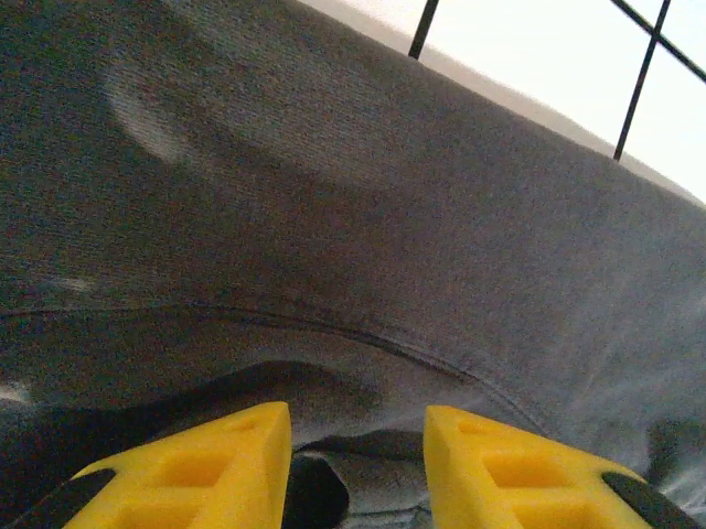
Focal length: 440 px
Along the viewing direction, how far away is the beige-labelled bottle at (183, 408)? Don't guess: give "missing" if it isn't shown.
missing

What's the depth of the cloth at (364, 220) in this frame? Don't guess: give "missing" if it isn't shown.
About 4.5 in.

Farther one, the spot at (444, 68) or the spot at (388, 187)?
Probably the spot at (444, 68).

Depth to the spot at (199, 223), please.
It's about 3.9 in away.

